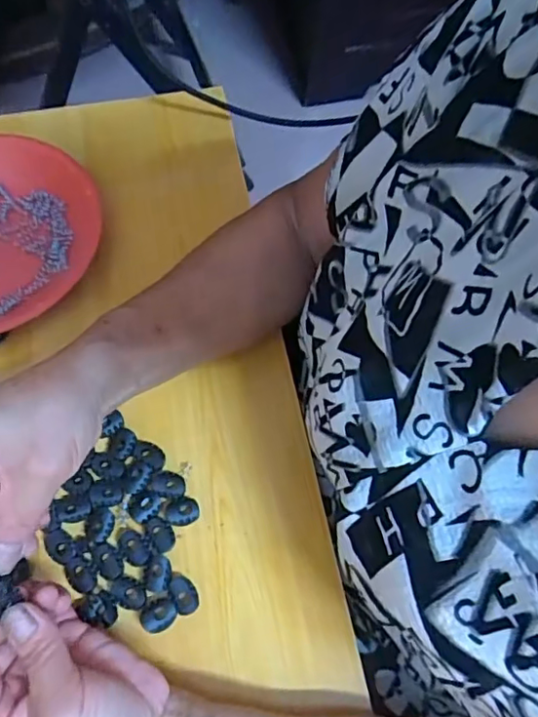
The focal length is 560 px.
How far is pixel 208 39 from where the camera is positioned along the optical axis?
1337 mm

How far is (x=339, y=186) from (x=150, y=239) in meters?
0.195

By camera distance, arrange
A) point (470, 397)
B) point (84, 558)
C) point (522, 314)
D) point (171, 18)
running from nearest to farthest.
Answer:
1. point (522, 314)
2. point (470, 397)
3. point (84, 558)
4. point (171, 18)

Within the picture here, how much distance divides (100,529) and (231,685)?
119 millimetres

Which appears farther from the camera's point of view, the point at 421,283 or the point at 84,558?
the point at 84,558

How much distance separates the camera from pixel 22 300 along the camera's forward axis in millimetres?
412

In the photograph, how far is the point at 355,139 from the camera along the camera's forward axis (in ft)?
1.024

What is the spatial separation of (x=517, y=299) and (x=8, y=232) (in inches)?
15.13

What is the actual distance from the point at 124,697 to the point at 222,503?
13.3 cm

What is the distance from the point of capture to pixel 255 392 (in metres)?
0.400

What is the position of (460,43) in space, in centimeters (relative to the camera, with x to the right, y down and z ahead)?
(7.2, -12.2, 23.4)

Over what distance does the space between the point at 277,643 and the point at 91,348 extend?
20.8 cm

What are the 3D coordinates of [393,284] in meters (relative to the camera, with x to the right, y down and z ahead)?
(0.054, -0.033, 0.265)

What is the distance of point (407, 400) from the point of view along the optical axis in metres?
0.255

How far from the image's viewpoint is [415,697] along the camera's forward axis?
367mm

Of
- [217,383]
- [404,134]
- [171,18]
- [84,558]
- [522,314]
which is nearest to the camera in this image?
[522,314]

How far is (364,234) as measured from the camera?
28.6 centimetres

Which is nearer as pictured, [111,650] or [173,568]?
[111,650]

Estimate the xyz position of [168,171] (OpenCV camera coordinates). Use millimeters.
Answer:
(-88, -160, 476)

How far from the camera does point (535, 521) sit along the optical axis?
22.3 cm

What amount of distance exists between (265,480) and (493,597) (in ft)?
0.570

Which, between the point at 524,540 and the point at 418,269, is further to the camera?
the point at 418,269

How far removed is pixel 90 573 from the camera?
337mm
